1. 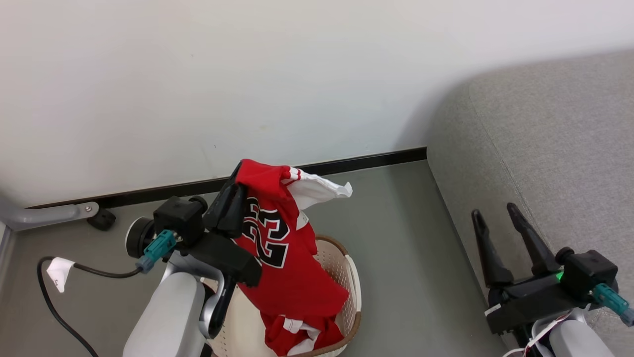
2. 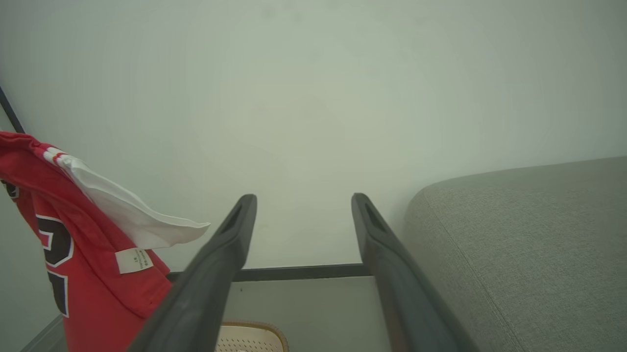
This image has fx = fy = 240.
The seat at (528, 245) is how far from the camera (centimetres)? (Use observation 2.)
About 27.2 cm
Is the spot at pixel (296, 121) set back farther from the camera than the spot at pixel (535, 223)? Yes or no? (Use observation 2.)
Yes
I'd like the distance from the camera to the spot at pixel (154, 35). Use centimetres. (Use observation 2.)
About 48.3 cm
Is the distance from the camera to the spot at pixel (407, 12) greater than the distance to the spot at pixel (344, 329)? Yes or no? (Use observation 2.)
No
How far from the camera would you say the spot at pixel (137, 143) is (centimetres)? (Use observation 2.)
About 59.5 cm
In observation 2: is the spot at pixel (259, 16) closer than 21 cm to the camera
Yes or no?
No
